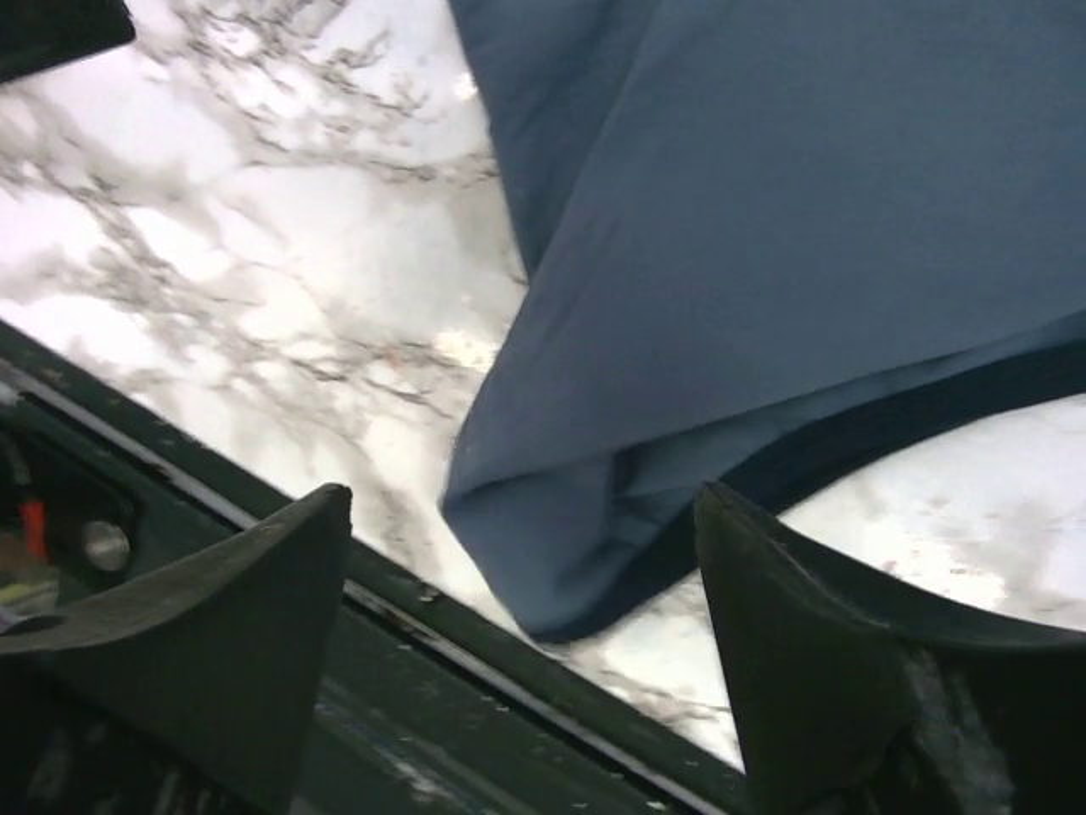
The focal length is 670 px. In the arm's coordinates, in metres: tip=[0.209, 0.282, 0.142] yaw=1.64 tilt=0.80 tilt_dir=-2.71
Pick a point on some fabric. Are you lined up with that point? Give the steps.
Fabric: pixel (793, 213)
Going straight down, the gripper lands at: (630, 425)
Error right in the picture ≈ 0.055 m
Error up in the picture ≈ 0.076 m
Picture right, in the arm's axes = (cos(yaw), sin(yaw)) = (cos(1.64), sin(1.64)) = (-0.069, 0.998)
Picture up, in the arm's axes = (-sin(yaw), cos(yaw)) = (-0.998, -0.069)
Move = error right * picture right + error up * picture up = 0.055 * (-0.069, 0.998) + 0.076 * (-0.998, -0.069) = (-0.080, 0.050) m
Target = tip + move = (0.209, 0.282) + (-0.080, 0.050) = (0.129, 0.332) m
Length of the move = sqrt((-0.080)^2 + 0.050^2) = 0.094 m
Lined up (within 0.02 m)? 0.094 >= 0.02, so no
